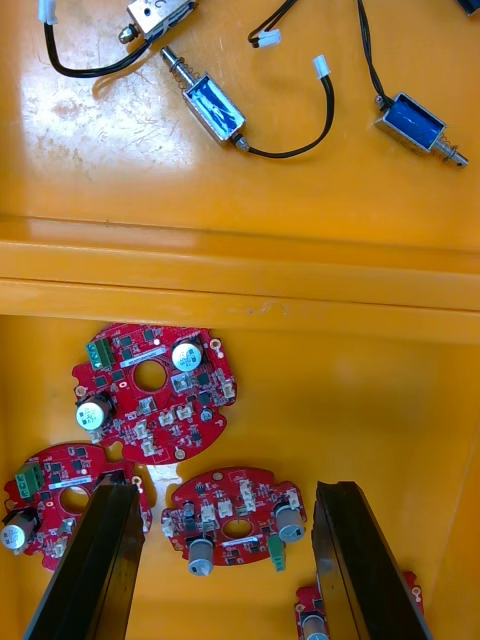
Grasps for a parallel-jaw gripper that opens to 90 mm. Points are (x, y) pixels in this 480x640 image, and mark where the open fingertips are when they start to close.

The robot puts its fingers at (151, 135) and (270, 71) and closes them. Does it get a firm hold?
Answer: Yes

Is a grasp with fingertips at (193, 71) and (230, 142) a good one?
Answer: No

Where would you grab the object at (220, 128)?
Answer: [[174, 121], [229, 67]]

